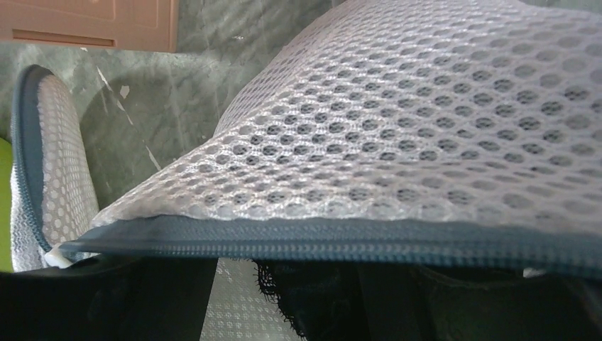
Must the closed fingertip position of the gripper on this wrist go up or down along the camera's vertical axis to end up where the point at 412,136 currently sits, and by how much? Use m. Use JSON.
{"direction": "up", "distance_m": 0.028}

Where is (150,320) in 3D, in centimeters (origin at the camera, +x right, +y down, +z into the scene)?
(-4.0, 4.0, 8.2)

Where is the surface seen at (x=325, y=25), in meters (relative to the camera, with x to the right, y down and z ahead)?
(0.012, -0.072, 0.150)

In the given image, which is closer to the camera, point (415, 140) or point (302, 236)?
point (302, 236)

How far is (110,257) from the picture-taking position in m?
0.080

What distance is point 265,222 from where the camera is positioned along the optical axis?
0.242 ft

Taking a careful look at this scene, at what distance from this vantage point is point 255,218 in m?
0.075

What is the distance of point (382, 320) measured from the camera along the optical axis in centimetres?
10.3

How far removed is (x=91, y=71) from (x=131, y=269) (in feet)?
0.600

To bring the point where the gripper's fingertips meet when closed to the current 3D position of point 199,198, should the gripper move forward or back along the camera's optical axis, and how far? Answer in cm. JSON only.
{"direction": "back", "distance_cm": 6.6}

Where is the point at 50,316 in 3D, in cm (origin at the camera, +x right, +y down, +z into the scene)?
(-4.3, 2.5, 5.2)

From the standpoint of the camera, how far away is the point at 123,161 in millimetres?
217

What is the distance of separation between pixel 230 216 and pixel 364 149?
44 millimetres

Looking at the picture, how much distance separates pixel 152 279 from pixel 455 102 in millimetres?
103

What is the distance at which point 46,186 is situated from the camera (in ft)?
0.568

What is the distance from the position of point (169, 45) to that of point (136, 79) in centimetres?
3.6

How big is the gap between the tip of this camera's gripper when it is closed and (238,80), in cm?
8.3

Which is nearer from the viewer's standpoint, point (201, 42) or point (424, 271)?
point (424, 271)

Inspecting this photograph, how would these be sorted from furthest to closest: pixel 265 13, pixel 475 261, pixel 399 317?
1. pixel 265 13
2. pixel 399 317
3. pixel 475 261

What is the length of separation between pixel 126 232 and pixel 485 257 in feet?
0.284

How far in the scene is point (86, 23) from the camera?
4.88 inches

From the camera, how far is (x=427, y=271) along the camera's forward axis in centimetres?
6.9

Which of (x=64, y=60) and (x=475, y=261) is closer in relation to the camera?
(x=475, y=261)

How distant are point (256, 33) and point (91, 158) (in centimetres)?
15.4

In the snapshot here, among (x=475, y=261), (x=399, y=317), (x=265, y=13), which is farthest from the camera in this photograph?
(x=265, y=13)

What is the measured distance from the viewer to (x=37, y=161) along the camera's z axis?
17.5 cm

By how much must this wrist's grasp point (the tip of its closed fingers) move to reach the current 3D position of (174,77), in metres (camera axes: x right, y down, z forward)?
(-0.072, -0.076, 0.039)
